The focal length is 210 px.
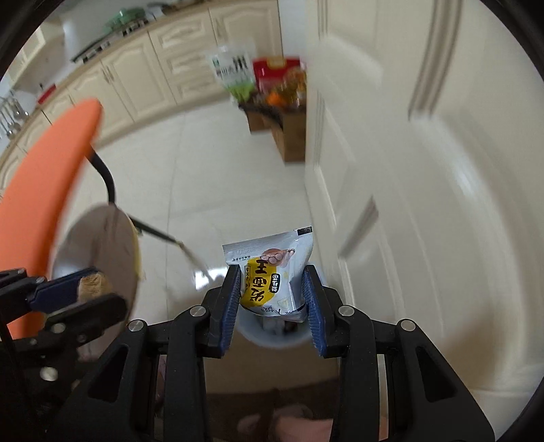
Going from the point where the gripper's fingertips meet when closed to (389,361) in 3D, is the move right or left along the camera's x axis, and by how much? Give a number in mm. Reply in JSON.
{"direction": "right", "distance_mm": 45}

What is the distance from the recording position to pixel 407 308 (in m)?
0.21

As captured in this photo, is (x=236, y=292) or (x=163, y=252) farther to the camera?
(x=163, y=252)

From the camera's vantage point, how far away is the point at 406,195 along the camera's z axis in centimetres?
20.1

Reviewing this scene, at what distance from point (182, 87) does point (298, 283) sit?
1559mm

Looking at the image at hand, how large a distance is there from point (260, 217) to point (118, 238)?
0.57 meters

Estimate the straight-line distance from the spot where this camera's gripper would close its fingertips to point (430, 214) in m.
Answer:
0.17

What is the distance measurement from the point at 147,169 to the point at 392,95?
4.123 ft

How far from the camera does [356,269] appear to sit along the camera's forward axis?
42.5cm

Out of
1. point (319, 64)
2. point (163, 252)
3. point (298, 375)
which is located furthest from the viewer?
point (163, 252)

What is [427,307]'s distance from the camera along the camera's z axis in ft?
0.56

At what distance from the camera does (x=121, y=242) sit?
0.36 m

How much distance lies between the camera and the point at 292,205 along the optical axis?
87.2cm

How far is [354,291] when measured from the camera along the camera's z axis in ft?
1.46

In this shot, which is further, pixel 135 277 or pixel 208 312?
pixel 135 277

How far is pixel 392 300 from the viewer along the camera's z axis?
25.9cm

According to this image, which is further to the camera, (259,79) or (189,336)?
(259,79)

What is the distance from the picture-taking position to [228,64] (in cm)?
102.2

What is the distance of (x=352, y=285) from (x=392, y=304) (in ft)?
0.68

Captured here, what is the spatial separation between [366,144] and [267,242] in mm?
247

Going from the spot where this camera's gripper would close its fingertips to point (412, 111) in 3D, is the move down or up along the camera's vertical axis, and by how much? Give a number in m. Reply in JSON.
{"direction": "up", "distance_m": 0.144}

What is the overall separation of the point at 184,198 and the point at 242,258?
0.92 metres

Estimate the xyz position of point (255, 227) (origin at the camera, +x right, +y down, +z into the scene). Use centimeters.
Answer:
(-5.8, 2.8, 84.2)

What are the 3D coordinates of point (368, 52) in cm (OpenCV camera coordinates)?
(12.7, -21.7, 18.5)

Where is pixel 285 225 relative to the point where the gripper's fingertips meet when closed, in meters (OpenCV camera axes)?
(0.062, -0.016, 0.706)

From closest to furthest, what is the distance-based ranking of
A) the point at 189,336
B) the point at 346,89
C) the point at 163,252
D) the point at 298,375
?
the point at 189,336 < the point at 346,89 < the point at 298,375 < the point at 163,252

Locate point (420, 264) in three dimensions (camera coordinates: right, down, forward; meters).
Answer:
(0.167, 0.049, 0.187)
